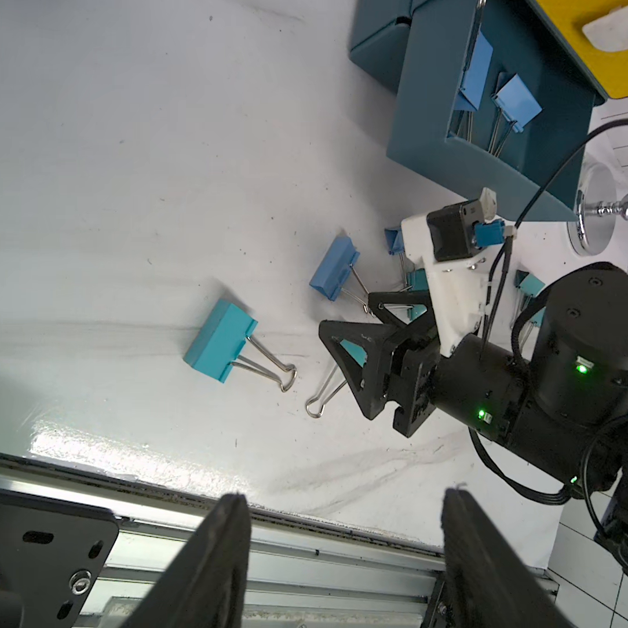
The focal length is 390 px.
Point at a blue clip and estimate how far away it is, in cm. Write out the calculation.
Position in the image: (340, 256)
Edges: (321, 293), (351, 240)
Size in the image = √((351 - 321)² + (293 - 240)²) = 61 px
Actual size ≈ 5.3 cm
Depth = focal length · actual size / size in the image = 390 · 5.3 / 61 = 33.9 cm
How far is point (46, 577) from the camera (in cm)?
24.5
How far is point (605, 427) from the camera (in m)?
0.195
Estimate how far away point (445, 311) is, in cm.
25.8
